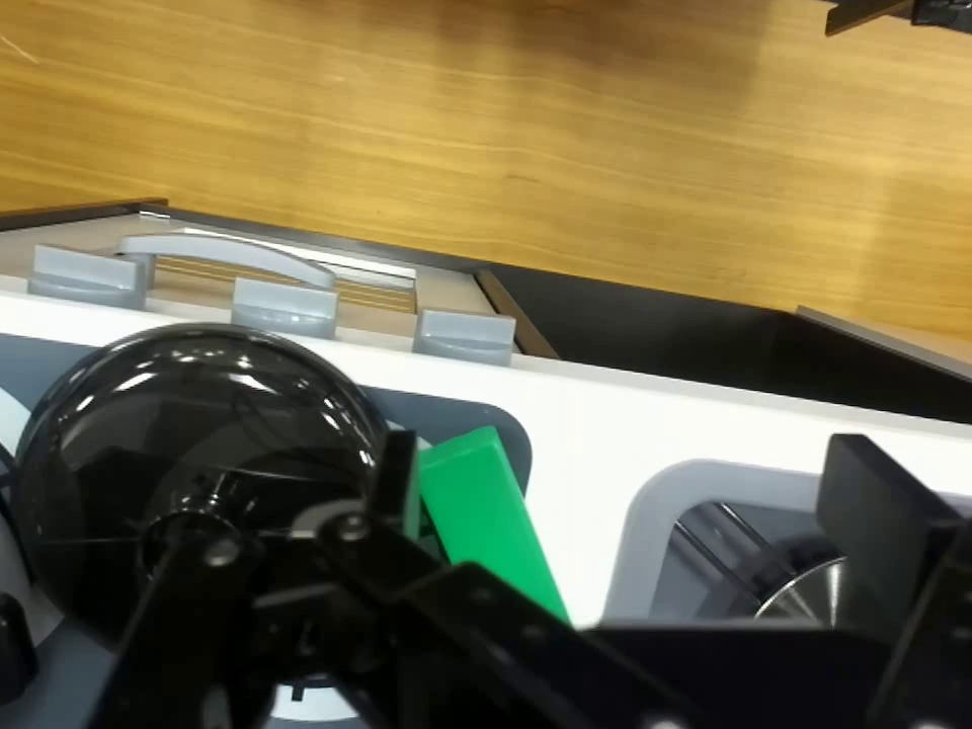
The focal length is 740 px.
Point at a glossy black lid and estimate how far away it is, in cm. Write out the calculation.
Pixel: (205, 431)
Edges: (24, 544), (330, 365)
Size in pixels = sqrt((330 - 24)**2 + (544 - 365)**2) = 355 px
Real size ~ 10.9 cm
Depth = focal length * real size / size in pixels = 740 * 10.9 / 355 = 22.7 cm
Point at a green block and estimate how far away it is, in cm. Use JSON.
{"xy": [470, 489], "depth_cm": 23.0}
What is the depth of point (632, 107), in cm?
71.8
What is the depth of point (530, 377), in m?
0.24
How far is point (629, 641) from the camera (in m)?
0.09
